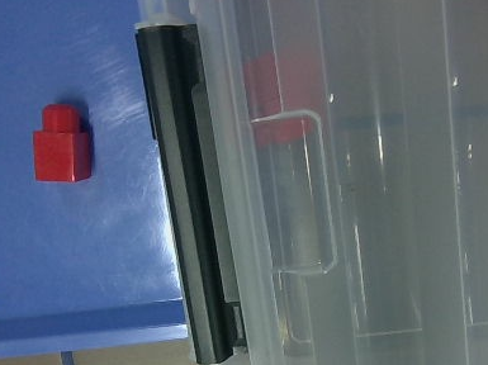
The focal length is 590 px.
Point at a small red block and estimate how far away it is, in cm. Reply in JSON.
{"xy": [64, 157], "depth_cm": 44.5}
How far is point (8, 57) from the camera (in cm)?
45.7
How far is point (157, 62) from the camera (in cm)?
28.8
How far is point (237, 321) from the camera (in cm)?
32.5
